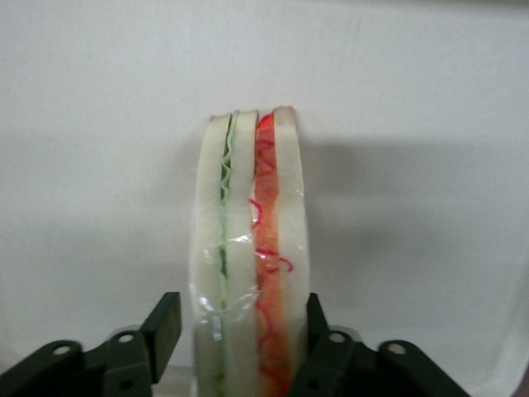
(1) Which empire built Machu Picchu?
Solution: Machu Picchu was built by the Inca Empire.
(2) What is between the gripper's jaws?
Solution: A wrapped sandwich
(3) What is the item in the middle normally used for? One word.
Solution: Eating
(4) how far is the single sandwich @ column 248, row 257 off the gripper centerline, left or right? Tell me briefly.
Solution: Close to 0.5 cm right.
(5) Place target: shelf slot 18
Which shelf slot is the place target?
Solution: The place target is shelf slot 18.
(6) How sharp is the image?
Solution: The image is slightly soft and a little grainy.
